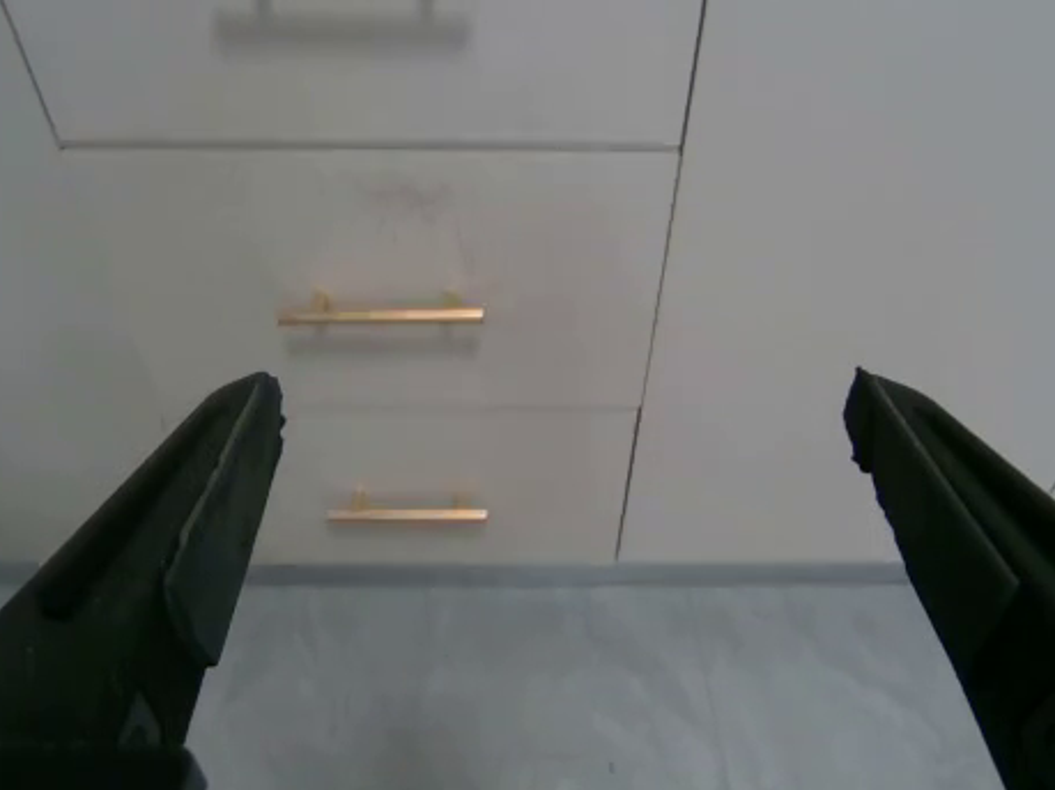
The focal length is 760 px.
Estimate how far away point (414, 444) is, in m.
0.62
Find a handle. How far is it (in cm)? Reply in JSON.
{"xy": [458, 313], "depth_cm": 52.9}
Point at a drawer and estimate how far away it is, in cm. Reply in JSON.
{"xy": [382, 72], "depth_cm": 42.8}
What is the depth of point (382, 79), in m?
0.43
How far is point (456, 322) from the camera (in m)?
0.53
